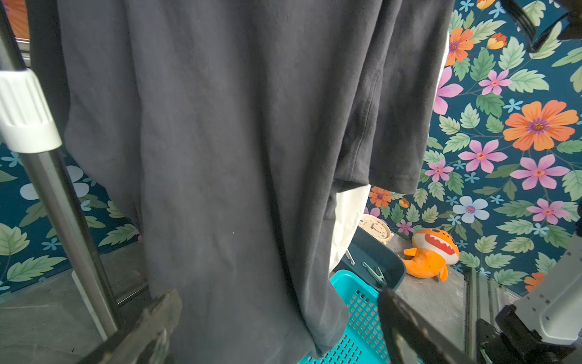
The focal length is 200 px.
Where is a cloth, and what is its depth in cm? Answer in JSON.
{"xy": [239, 106], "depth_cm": 17.1}
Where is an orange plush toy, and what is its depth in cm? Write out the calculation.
Pixel: (433, 253)
Edges: (428, 277), (434, 229)
Size in pixels = √((434 − 428)² + (277 − 229)²) = 48 px
True size ≈ 14.6 cm
Distance from the camera = focal length × true size / size in pixels = 200 × 14.6 / 48 = 60.8 cm
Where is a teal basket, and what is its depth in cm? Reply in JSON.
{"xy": [360, 348], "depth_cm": 42.9}
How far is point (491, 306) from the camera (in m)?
0.586
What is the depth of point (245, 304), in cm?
21.8
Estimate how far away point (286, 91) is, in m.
0.166
